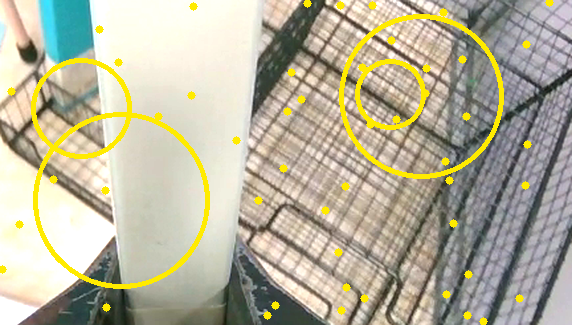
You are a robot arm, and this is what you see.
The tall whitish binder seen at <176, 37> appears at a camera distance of 73 mm.
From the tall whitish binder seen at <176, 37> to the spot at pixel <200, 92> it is 9 mm.
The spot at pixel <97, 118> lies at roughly 582 mm from the camera.
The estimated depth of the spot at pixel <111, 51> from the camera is 73 mm.
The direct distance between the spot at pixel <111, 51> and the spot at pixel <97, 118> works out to 540 mm.
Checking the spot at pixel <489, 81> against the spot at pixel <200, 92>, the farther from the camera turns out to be the spot at pixel <489, 81>.
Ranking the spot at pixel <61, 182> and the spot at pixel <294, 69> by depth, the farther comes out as the spot at pixel <294, 69>.
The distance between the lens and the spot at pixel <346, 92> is 686 mm.
